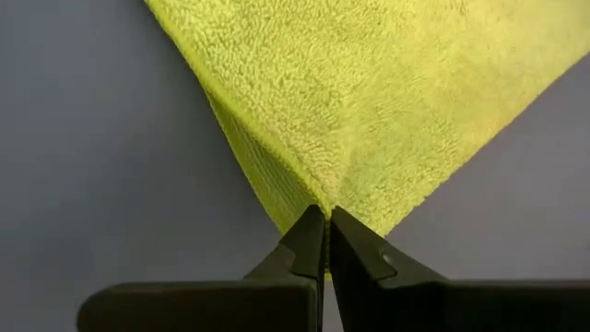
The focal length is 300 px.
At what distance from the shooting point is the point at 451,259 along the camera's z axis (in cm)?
18.2

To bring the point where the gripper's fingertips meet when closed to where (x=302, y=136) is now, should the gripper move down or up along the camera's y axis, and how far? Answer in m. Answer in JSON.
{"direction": "up", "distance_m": 0.032}

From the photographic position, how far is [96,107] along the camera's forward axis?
10.0cm

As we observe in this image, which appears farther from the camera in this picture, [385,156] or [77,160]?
[385,156]

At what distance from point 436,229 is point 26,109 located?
0.19 metres

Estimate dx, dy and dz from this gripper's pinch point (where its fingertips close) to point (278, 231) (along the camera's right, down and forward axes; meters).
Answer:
(-0.018, 0.008, 0.021)

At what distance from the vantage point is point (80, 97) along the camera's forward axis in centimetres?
9.7

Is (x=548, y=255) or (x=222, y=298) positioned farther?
(x=548, y=255)

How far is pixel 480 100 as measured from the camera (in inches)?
6.86

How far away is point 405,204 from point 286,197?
0.07 m

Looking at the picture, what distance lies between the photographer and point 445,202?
178mm

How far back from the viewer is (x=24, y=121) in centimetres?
9.0

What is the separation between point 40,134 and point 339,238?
0.10 m

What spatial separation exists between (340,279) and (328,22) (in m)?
0.10

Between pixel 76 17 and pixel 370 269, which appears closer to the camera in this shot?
pixel 370 269

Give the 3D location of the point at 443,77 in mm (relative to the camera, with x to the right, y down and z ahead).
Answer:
(79, -50, 160)

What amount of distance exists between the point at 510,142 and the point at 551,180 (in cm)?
6.9

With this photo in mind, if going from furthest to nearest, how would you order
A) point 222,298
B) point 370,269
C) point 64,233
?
point 64,233 > point 370,269 > point 222,298

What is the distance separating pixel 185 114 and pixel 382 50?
95mm

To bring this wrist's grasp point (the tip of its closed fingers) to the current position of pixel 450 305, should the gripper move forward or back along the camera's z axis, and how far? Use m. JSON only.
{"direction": "back", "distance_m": 0.074}

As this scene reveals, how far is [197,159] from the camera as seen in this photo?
0.380ft

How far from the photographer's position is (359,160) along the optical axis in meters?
0.14

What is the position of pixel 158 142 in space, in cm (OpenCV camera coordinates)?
(-5.1, -1.0, 10.9)

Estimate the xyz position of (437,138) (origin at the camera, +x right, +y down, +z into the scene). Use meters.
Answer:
(0.076, -0.016, 0.162)

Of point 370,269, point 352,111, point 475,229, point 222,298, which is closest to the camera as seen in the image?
point 222,298

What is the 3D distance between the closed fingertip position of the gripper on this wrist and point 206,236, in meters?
0.05

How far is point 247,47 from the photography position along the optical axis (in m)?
0.12
